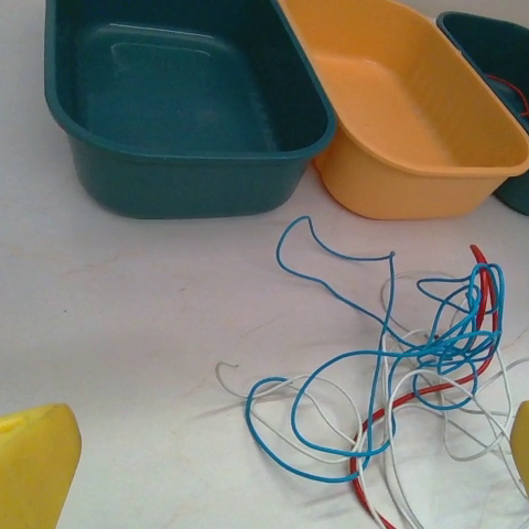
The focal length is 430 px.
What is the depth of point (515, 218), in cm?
37.5
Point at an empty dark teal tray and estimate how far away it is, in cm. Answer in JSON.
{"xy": [187, 99], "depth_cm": 34.4}
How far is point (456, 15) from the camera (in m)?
0.45
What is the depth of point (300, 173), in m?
0.27
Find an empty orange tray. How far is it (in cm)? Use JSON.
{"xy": [419, 105], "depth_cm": 42.6}
